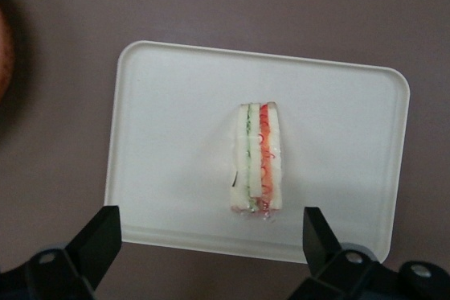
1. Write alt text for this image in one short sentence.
A layered sandwich on a light tray, seen from above between two black gripper fingers.
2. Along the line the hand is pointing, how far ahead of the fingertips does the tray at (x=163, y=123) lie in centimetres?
25.2 cm
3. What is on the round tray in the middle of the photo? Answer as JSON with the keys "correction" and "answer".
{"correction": "The tray is rectangular with rounded corners, not round.", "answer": "a sandwich"}
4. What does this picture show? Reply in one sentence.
A wrapped sandwich with green and red fillings lies on a pale rectangular tray on a brownish surface, with two black gripper fingers at the bottom edge.
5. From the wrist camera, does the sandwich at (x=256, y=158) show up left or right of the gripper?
Right
